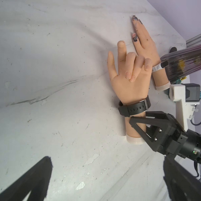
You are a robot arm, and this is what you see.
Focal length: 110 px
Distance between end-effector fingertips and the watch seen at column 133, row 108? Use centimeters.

roughly 16.3 centimeters

